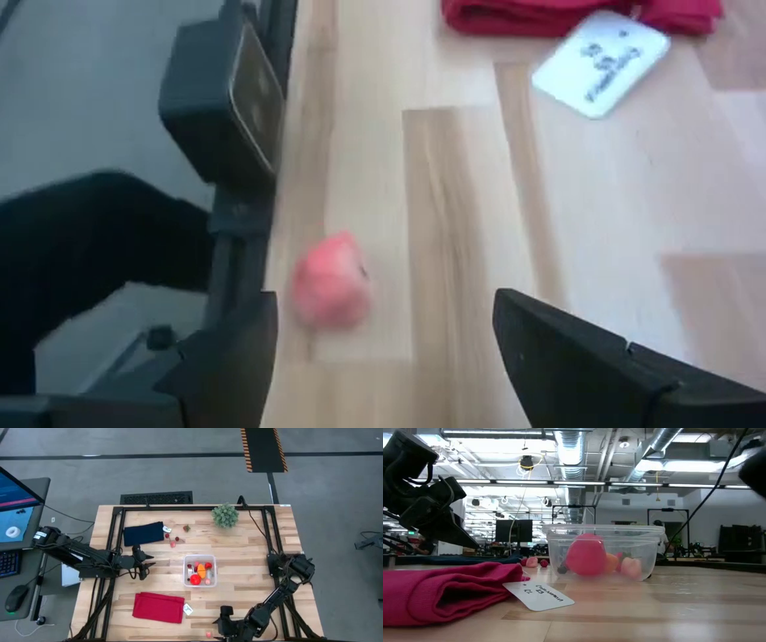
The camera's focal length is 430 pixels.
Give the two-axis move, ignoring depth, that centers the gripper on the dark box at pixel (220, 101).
Left by 5.0 cm, up by 4.7 cm
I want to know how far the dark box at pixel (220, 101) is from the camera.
Around 13.3 cm
